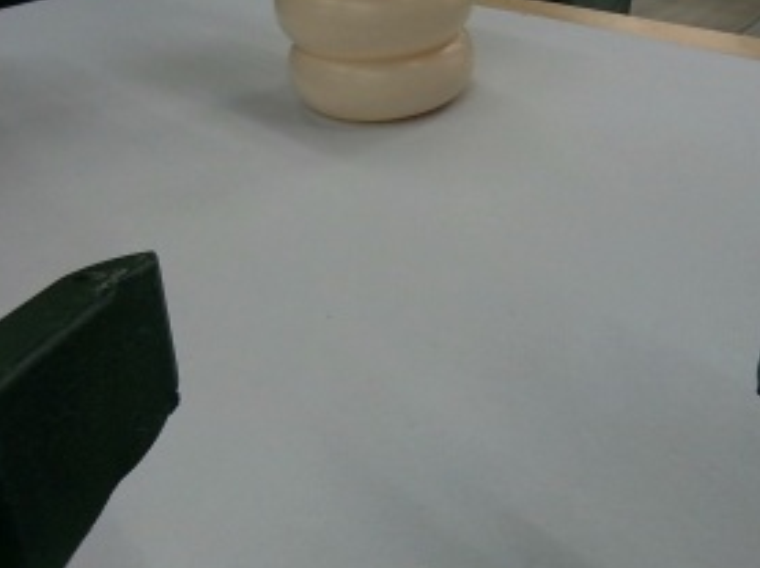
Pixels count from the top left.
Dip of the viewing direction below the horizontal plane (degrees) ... 40
